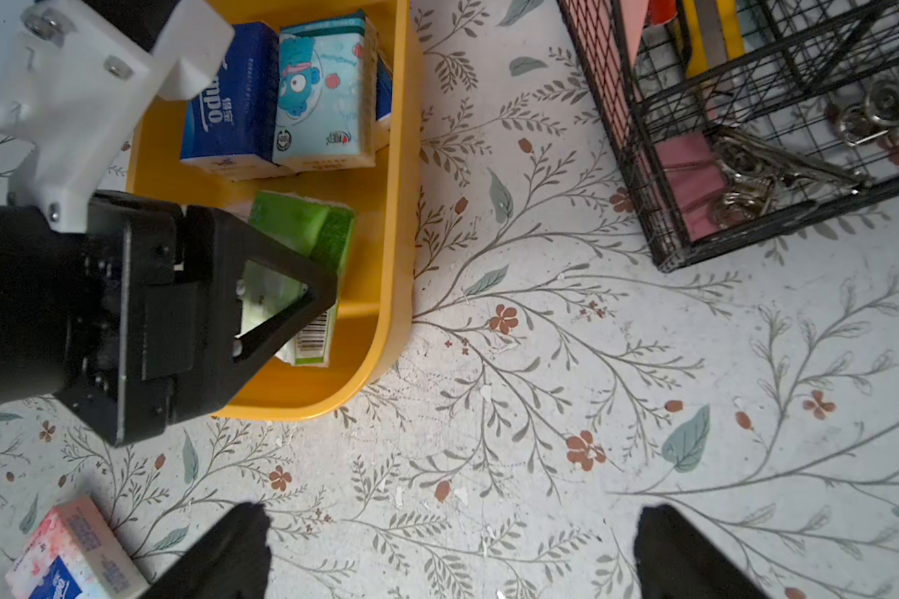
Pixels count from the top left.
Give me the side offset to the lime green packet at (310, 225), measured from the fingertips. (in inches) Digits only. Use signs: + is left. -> +2.8
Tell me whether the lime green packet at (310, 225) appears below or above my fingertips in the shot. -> above
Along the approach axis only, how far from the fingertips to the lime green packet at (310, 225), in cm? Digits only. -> 13.8
